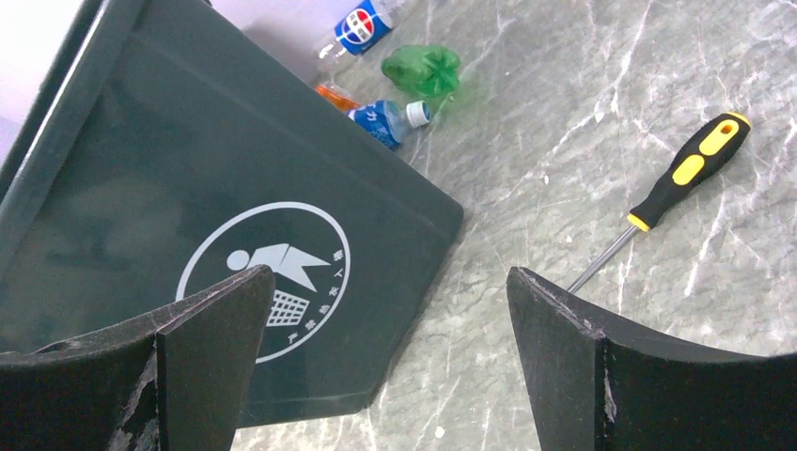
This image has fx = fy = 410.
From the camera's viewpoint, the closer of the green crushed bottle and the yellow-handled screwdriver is the yellow-handled screwdriver.
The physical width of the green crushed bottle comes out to 5.9 cm.
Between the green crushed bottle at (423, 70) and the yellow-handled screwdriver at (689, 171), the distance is 29.3 cm.
